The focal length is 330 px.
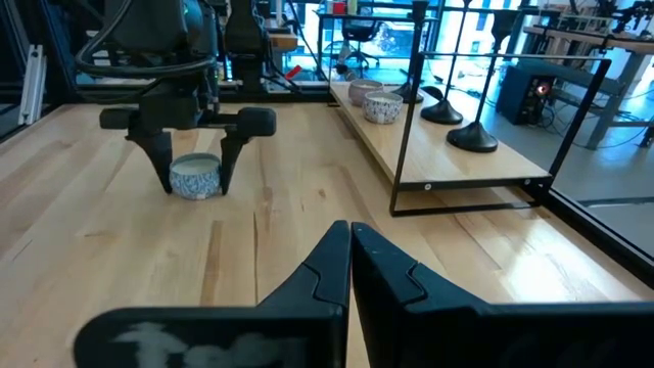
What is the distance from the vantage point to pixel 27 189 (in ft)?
1.271

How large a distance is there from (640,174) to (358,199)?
3243mm

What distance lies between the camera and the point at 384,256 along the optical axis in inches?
3.10

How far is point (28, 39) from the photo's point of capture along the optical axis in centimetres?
58.6

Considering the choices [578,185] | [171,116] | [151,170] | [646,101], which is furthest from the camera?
[646,101]

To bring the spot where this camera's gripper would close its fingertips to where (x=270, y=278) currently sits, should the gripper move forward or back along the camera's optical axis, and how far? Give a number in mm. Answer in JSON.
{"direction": "forward", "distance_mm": 183}

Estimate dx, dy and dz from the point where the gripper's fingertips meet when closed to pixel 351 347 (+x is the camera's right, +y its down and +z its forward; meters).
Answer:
(0.008, 0.100, 0.133)

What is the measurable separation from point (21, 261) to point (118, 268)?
86mm

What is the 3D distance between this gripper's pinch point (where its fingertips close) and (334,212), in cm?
27.8

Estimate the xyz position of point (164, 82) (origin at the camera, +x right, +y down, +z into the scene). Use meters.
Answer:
(-0.154, -0.098, 0.315)

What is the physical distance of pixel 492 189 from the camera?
45.2 cm

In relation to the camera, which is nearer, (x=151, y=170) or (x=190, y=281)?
(x=190, y=281)

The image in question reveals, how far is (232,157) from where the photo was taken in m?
0.382

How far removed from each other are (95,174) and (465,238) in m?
0.462

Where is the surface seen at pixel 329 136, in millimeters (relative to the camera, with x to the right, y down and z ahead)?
(7, -85, 582)

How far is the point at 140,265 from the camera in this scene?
0.972 ft

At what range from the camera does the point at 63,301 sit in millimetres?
259

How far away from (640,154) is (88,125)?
396.2 cm

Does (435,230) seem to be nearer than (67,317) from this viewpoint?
No

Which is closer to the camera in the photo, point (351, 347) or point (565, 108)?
point (351, 347)

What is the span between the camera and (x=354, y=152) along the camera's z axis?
1.744 feet

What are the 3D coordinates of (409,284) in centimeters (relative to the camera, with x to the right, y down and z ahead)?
(1.7, 2.0, 6.5)

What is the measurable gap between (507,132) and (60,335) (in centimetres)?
334.6

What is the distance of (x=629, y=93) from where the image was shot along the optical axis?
2944 mm

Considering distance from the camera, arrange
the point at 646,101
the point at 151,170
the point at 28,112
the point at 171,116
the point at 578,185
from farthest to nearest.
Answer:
the point at 646,101
the point at 578,185
the point at 28,112
the point at 151,170
the point at 171,116

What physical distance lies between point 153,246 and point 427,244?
27.3 cm

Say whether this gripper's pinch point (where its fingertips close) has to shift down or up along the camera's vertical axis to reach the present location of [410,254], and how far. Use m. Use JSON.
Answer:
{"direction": "down", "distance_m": 0.050}
